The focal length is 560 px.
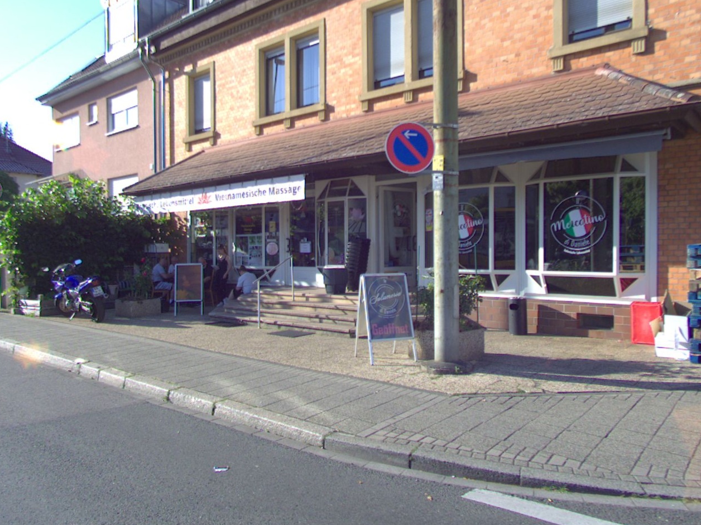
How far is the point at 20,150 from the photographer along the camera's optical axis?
4442 centimetres

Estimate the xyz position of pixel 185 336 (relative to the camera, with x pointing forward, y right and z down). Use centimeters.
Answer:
(961, -290, 125)

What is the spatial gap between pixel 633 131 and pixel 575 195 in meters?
1.46

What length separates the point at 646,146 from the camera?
24.5 feet

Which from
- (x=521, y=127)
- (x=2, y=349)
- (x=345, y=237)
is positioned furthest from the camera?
(x=345, y=237)

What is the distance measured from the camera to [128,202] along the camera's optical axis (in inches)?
622

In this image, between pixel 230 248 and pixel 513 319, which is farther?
pixel 230 248

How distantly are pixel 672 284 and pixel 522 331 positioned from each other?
2.25 metres

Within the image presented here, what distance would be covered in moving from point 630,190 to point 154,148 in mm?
13352

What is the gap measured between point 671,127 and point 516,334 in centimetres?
371

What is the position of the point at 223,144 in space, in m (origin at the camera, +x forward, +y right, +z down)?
(14.73, -3.42, -3.08)

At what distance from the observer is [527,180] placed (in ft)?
31.7

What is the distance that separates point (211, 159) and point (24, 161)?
37725 mm

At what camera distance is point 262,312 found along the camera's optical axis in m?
10.9

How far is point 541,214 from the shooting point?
30.5 ft

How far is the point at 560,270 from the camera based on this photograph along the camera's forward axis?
30.0ft

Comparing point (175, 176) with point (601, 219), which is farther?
point (175, 176)

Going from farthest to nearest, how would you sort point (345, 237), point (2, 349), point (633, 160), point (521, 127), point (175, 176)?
1. point (175, 176)
2. point (345, 237)
3. point (2, 349)
4. point (633, 160)
5. point (521, 127)

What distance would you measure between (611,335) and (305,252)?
22.0ft

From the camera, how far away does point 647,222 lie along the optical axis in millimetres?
8518

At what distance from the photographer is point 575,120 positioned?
760cm

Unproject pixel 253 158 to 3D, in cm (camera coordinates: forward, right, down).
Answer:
(1240, -219, -228)

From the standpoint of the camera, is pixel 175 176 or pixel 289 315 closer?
pixel 289 315
